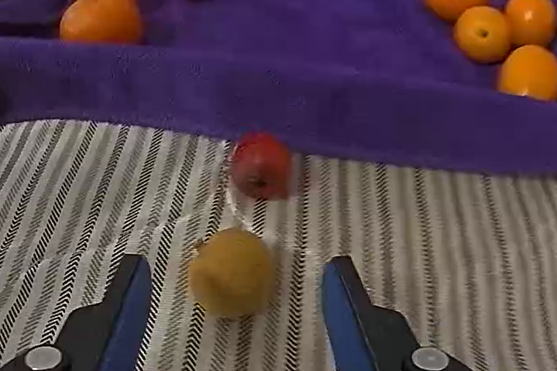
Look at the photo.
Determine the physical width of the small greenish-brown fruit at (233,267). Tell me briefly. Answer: Maybe 0.026 m.
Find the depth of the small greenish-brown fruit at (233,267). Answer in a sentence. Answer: The depth is 0.139 m.
